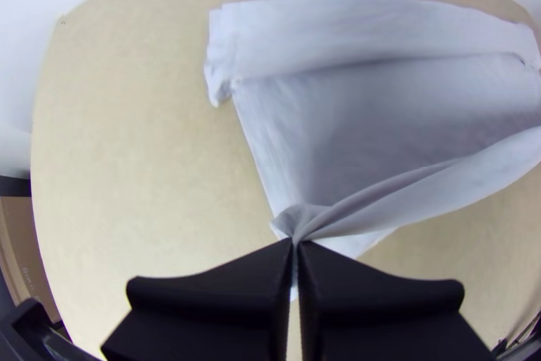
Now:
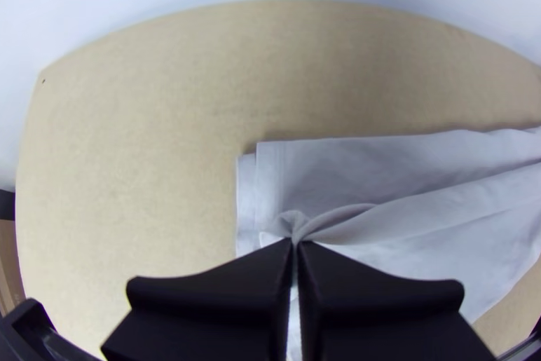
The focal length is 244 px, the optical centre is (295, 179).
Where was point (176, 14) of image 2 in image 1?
out of view
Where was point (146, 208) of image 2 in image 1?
[149, 54]
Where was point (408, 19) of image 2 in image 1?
out of view
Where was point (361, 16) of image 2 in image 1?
out of view
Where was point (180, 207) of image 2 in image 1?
[173, 46]
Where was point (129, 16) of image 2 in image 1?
out of view
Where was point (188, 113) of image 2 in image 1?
[180, 3]
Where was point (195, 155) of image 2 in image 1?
[184, 20]
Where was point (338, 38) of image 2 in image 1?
out of view
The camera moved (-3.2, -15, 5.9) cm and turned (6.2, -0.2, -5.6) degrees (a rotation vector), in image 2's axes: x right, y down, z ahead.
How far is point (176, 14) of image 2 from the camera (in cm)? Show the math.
Same point in image 1: out of view, so can't triangulate
Depth ~ 19.2 cm
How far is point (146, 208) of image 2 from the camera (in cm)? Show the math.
Same point in image 1: (149, 54)
Lens distortion: too large to triangulate
Depth ~ 15.8 cm
